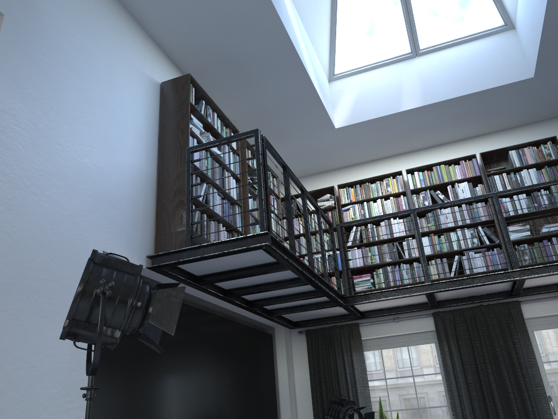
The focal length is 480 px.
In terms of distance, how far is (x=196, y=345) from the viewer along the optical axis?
13.6ft

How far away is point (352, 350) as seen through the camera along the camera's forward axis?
226 inches

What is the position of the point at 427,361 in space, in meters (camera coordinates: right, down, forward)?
(1.72, 1.99, 5.61)

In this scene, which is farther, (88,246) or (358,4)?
(358,4)

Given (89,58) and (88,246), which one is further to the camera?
(89,58)

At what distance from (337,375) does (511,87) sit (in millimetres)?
3836

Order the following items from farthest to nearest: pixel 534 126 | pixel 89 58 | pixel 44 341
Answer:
pixel 534 126, pixel 89 58, pixel 44 341

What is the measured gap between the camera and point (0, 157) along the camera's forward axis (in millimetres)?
2468

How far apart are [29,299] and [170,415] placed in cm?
164

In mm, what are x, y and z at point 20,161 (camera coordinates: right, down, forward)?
(-1385, -152, 2587)

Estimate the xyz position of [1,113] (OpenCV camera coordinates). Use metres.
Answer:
(-1.46, -0.40, 2.54)

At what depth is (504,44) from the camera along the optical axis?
5513 millimetres

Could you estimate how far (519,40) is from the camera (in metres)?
5.47

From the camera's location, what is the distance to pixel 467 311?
5.44 metres

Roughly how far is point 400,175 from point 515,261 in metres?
1.95

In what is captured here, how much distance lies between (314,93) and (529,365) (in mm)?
3625

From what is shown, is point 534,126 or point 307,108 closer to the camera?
point 307,108

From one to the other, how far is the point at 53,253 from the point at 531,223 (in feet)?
16.9

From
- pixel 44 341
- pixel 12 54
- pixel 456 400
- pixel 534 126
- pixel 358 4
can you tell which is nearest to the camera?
pixel 44 341

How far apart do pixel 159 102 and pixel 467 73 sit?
3.52m

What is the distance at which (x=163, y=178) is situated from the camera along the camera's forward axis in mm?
3841

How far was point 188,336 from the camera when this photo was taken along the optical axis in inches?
158

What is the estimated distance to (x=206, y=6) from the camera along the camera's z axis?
404cm
